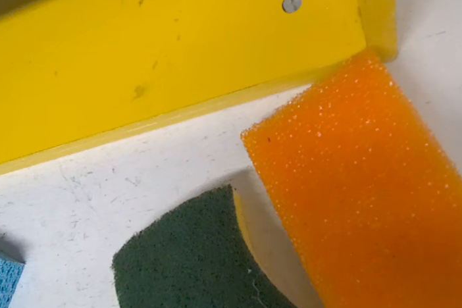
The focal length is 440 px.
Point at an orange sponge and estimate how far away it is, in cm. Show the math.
Position in the image: (385, 220)
Edge pixels: (299, 258), (460, 175)
Span in pixels = sqrt((460 - 299)^2 + (258 - 175)^2) = 181 px
Physical span: about 6.8 cm
Depth = focal length * physical span / span in pixels = 440 * 6.8 / 181 = 16.5 cm
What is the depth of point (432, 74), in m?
0.198
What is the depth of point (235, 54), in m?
0.223
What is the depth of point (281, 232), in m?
0.207
